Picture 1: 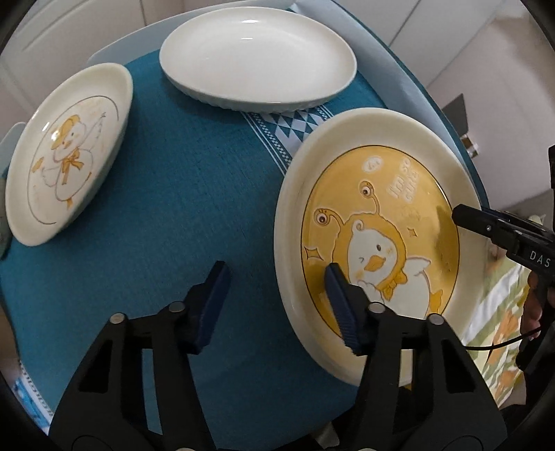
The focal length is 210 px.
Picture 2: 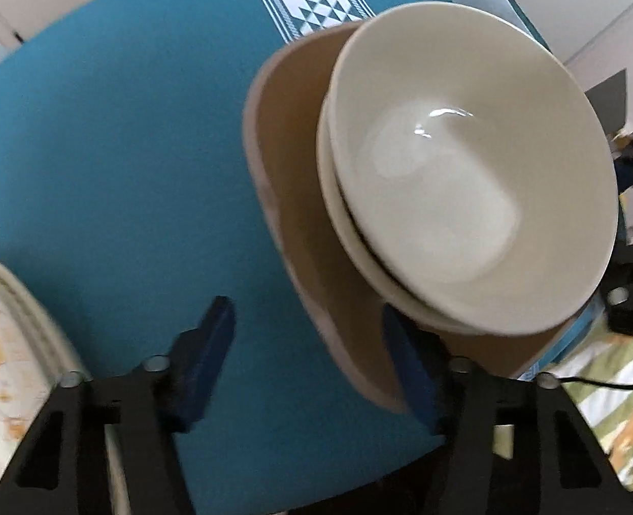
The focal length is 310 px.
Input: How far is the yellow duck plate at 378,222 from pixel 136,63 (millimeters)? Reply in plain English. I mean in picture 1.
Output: The yellow duck plate at 378,222 and pixel 136,63 sit about 302 millimeters from each other.
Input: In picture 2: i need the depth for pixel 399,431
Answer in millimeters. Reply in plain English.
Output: Pixel 399,431 is at a depth of 143 millimeters.
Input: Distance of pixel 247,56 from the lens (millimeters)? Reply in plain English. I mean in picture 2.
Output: The distance between the lens and pixel 247,56 is 151 millimeters.
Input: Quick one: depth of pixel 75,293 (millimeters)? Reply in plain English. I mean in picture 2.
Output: In camera coordinates, pixel 75,293 has a depth of 128 millimeters.
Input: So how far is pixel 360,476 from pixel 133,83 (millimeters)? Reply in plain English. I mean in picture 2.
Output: Pixel 360,476 and pixel 133,83 are 261 millimeters apart.
